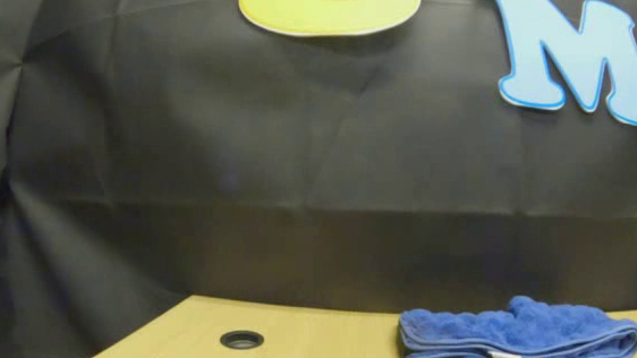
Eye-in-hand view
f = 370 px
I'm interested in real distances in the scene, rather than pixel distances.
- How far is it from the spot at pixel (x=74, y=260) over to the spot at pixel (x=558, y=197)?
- Around 35.5 in, point to point.
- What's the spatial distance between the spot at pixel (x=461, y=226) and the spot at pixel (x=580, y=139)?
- It comes to 11.4 in.
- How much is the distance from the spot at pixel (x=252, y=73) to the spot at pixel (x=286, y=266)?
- About 14.7 in apart.
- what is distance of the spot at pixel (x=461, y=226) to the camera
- It's 21.1 in away.
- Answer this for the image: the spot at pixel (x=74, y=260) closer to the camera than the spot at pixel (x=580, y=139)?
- no
